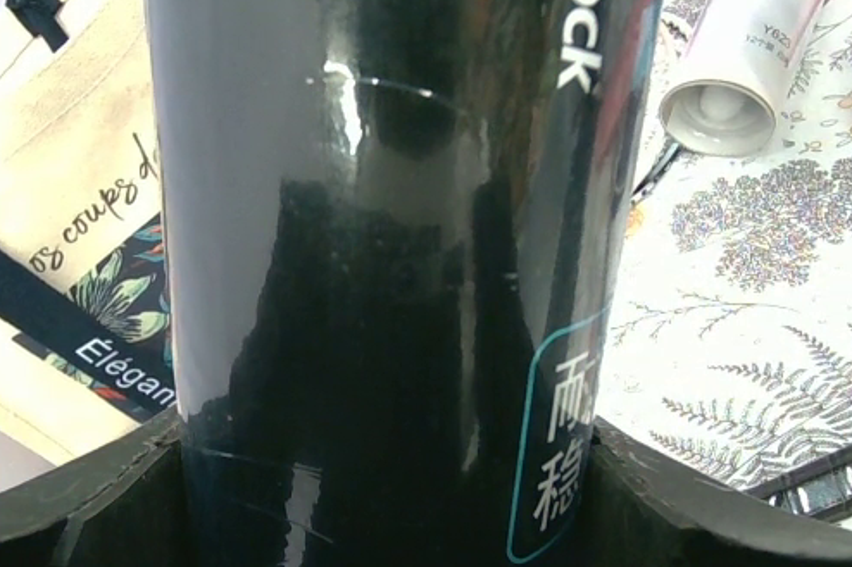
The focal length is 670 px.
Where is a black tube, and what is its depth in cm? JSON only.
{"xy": [400, 73], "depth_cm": 7.0}
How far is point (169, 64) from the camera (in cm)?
8.0
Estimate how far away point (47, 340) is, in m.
0.397
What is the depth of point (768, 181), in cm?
39.5
